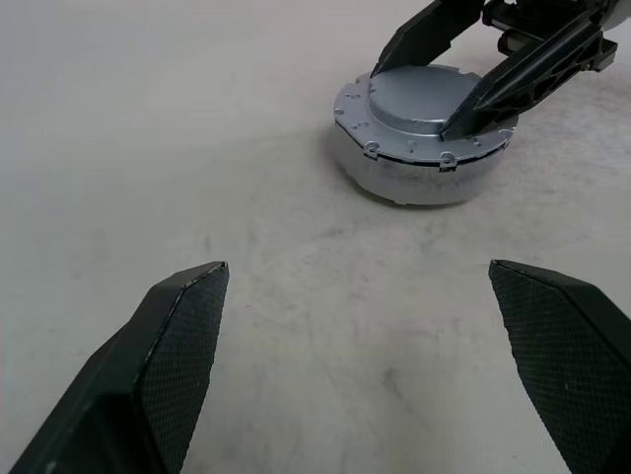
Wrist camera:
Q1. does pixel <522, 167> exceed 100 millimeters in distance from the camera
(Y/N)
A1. Y

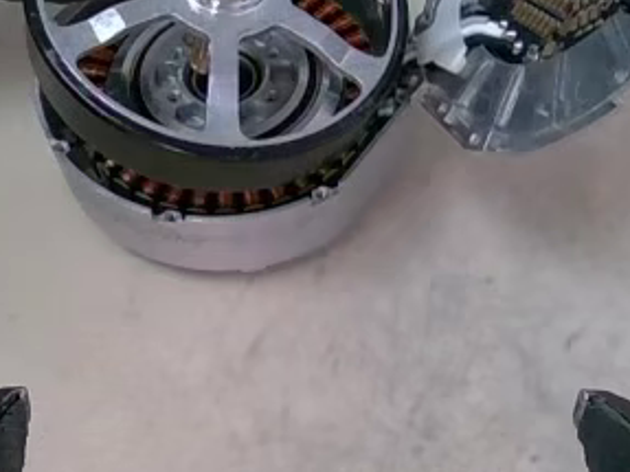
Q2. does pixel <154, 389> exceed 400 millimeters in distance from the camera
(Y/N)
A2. N

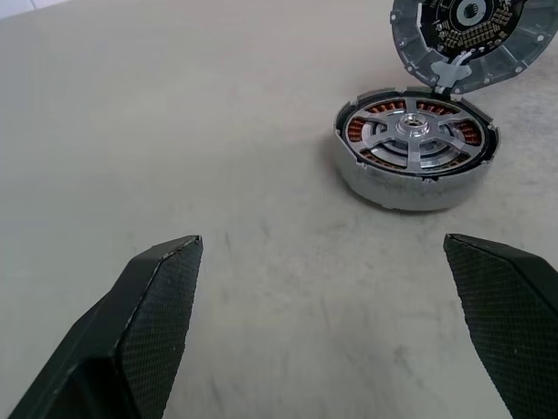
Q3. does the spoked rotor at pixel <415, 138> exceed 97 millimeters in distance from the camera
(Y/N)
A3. Y

